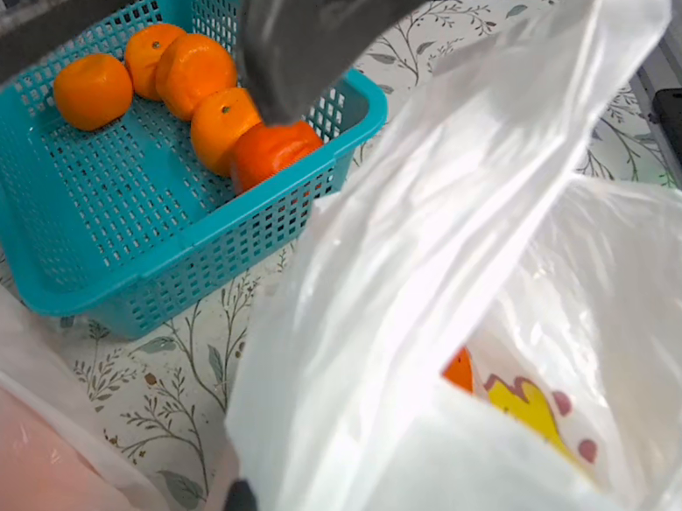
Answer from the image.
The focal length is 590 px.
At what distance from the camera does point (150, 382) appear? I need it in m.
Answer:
0.404 meters.
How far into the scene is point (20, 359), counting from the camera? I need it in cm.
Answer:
30.9 centimeters.
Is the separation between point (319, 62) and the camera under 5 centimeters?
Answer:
No.
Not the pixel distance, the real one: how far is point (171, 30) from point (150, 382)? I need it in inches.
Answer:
12.8 inches.
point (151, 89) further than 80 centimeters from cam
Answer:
No.
